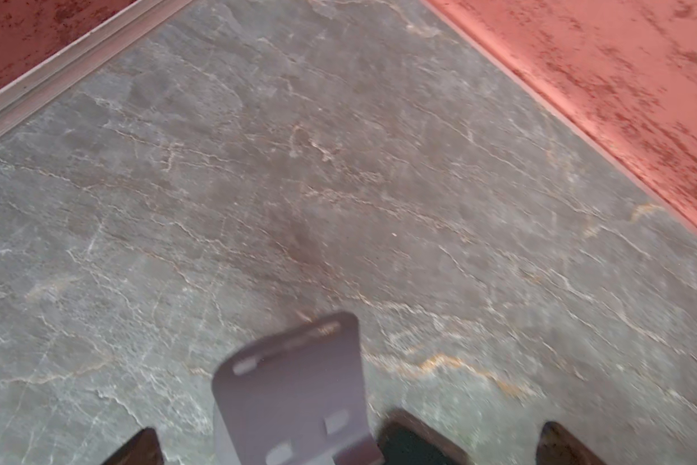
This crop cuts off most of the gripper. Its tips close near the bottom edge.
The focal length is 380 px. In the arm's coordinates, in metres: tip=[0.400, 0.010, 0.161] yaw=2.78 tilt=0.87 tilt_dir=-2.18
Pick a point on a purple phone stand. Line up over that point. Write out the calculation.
Purple phone stand: at (288, 388)
Where the gripper would land: (298, 425)
Error right in the image ~ -0.006 m
Error up in the image ~ 0.014 m
Image right, in the arm's axes = (cos(yaw), sin(yaw)) = (cos(2.78), sin(2.78)) = (-0.935, 0.354)
Image up, in the arm's axes = (-sin(yaw), cos(yaw)) = (-0.354, -0.935)
Move = error right * image right + error up * image up = -0.006 * (-0.935, 0.354) + 0.014 * (-0.354, -0.935) = (0.001, -0.015) m
New position = tip + move = (0.400, 0.010) + (0.001, -0.015) = (0.401, -0.005) m
Distance to move = sqrt(0.001**2 + (-0.015)**2) = 0.015 m
Lined up before the move (within 0.02 m)? 0.015 < 0.02, so yes
